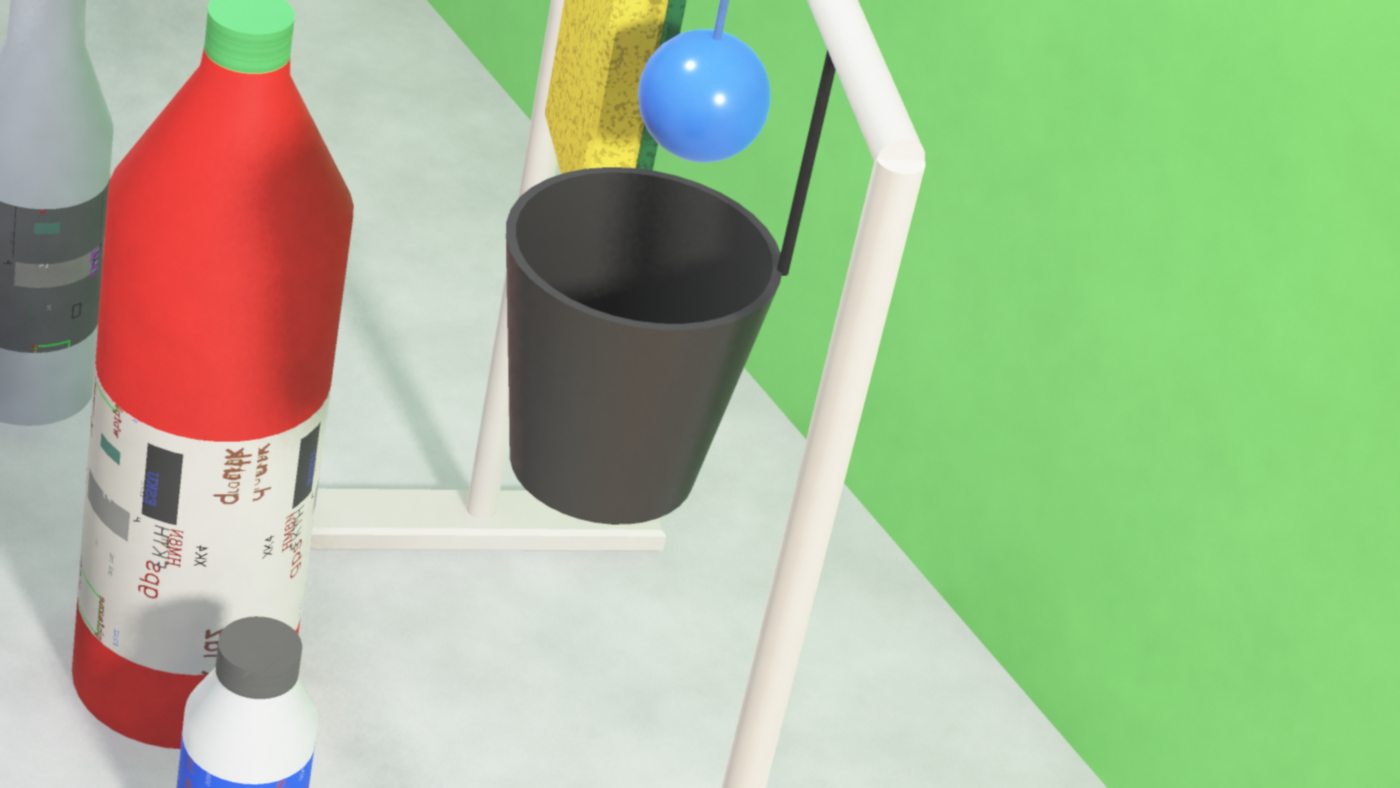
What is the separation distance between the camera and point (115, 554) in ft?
3.996

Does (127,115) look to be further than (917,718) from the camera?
Yes

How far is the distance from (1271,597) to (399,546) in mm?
379

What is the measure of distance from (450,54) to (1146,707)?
59.7 cm

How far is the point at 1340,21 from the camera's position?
1.134 m

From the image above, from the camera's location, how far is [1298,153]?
1.166m

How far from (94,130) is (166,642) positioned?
233mm

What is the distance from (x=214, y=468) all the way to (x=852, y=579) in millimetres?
347

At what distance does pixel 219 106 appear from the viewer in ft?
3.672

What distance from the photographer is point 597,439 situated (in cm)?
95.2

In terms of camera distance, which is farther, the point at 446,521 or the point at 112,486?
the point at 446,521

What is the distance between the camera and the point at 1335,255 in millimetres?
1159

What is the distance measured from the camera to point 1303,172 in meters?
1.165

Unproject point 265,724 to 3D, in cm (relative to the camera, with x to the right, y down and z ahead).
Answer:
(-15.5, 11.8, 115.4)

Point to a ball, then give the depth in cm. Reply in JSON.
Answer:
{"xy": [704, 96], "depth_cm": 102.1}

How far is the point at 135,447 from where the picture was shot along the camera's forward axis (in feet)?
3.882

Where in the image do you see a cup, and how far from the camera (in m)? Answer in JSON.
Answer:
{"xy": [619, 380], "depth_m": 0.934}

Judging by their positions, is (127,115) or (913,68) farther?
(127,115)

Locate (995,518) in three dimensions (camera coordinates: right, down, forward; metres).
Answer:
(0.126, 0.053, 1.375)
